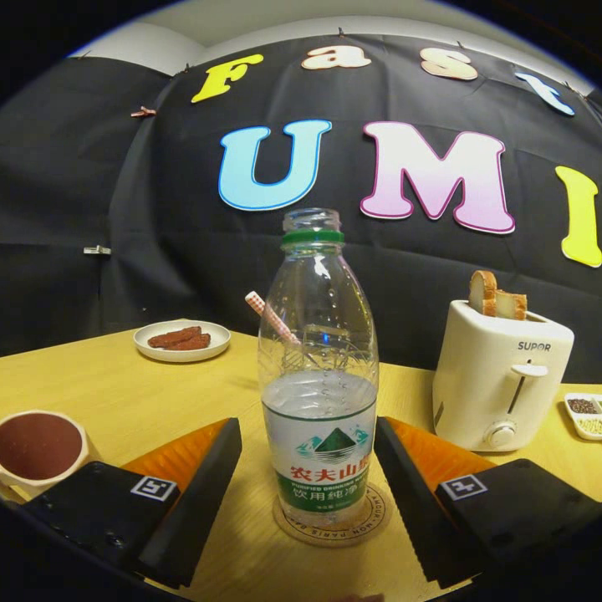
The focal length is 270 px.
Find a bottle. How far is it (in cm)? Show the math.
Location: (317, 362)
Opposite edges: (258, 368), (378, 368)
Size in the image = 378 - 258 = 120 px
Real size ≈ 5.3 cm
Depth = focal length × real size / size in the image = 270 × 5.3 / 120 = 11.9 cm
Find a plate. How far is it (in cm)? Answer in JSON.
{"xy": [157, 329], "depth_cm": 55.7}
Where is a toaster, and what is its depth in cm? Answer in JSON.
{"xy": [502, 360], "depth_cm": 18.3}
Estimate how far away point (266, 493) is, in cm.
16.7
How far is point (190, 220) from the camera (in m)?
0.710
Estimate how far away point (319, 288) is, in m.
0.113
